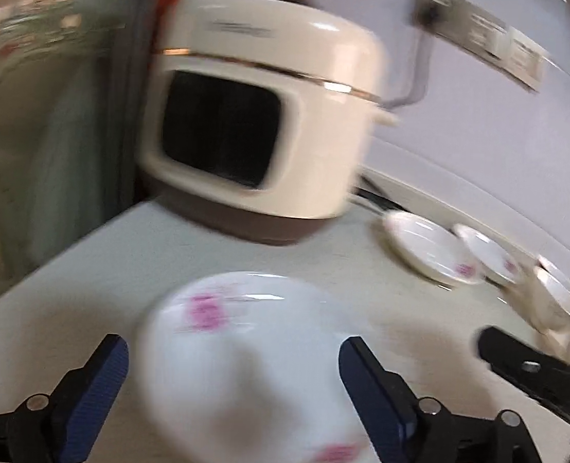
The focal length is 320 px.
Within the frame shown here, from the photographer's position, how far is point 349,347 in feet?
0.335

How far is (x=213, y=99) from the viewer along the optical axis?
0.216m

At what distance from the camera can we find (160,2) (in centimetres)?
32.9

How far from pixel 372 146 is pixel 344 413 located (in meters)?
0.439

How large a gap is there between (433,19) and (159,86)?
436mm

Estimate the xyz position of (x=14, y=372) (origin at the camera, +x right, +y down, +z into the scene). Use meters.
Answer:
(-0.141, 0.075, 0.111)

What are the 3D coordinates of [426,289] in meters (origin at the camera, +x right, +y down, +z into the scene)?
(0.156, 0.060, 0.319)

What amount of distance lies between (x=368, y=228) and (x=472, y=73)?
12.95 inches

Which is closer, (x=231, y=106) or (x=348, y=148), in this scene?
(x=231, y=106)

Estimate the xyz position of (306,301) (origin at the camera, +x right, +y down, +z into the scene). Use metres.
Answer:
(0.015, 0.045, 0.206)

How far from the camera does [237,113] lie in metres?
0.216

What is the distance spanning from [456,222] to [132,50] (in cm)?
58.2

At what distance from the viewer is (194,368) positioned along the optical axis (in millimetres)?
155

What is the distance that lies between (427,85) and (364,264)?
333 mm

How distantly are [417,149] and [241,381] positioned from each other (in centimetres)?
46.5

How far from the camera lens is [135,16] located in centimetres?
34.3

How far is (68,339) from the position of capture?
0.476ft

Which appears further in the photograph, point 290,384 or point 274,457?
point 290,384

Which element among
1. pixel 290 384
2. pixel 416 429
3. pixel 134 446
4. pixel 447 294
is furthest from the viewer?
pixel 447 294

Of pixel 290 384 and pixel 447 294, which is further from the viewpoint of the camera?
pixel 447 294

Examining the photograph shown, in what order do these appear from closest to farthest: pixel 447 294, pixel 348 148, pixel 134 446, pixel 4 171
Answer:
pixel 134 446, pixel 348 148, pixel 447 294, pixel 4 171

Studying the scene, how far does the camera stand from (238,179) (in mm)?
235

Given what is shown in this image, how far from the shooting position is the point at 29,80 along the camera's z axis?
0.364 metres
